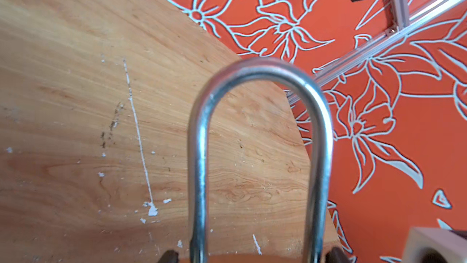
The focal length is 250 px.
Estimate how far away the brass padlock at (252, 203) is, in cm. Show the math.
Actual span ≈ 4.4 cm
Endpoints: (188, 203), (326, 203)
Apparent span = 326 − 188 = 138 px
Distance from the camera = focal length × actual span / apparent span = 250 × 4.4 / 138 = 8.0 cm
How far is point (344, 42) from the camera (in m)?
0.752
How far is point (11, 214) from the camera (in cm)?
16.2
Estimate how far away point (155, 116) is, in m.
0.305
